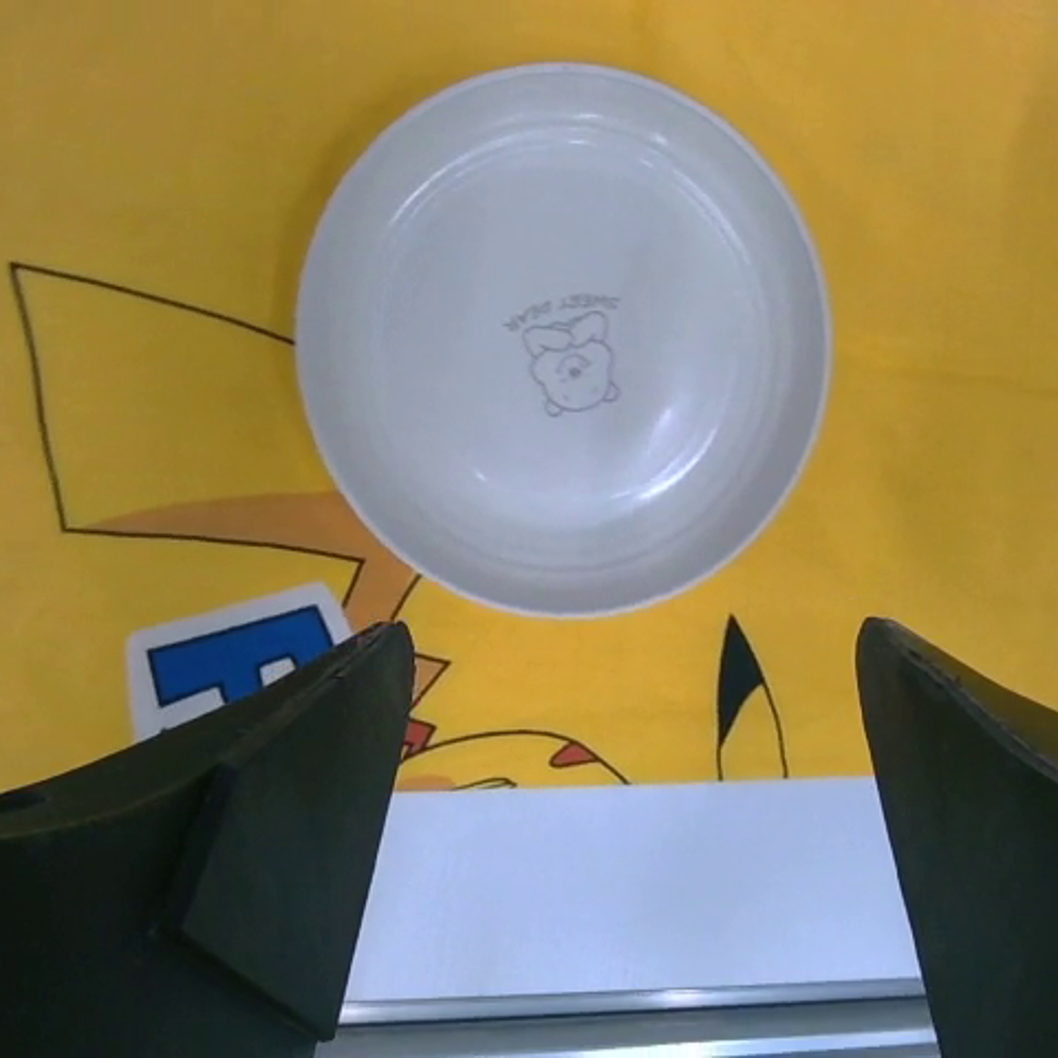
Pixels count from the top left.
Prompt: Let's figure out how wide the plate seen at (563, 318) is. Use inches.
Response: ~7.8 inches

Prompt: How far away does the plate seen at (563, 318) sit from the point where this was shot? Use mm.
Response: ~332 millimetres

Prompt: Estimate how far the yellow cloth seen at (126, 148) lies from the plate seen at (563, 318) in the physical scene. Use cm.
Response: ~15.7 centimetres

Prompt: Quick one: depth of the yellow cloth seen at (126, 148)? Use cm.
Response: ~28.5 centimetres

